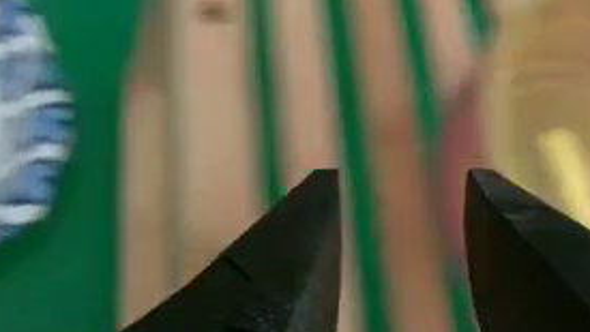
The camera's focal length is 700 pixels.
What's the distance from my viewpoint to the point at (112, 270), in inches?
13.3 inches from the camera.
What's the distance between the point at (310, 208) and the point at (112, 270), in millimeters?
264 millimeters
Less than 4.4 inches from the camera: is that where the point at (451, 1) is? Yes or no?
no
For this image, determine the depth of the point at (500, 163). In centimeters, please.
Close to 16.3 centimeters.
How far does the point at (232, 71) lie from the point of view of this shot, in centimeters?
20.1 centimeters.
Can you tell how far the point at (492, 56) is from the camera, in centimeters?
Close to 16.6 centimeters.
